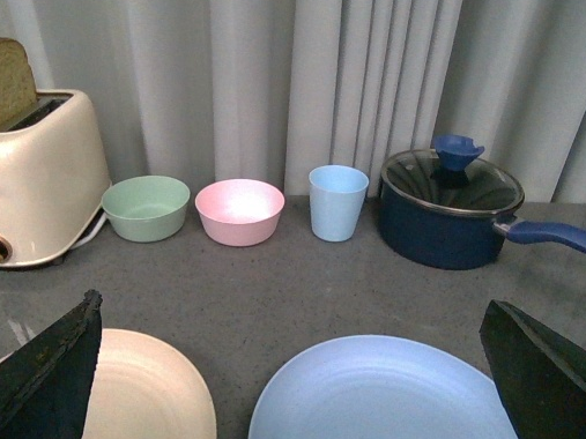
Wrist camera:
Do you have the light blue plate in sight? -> Yep
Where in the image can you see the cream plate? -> (147,414)
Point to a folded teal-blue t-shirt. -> Can't see any folded teal-blue t-shirt
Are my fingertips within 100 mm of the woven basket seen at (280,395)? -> Not visible
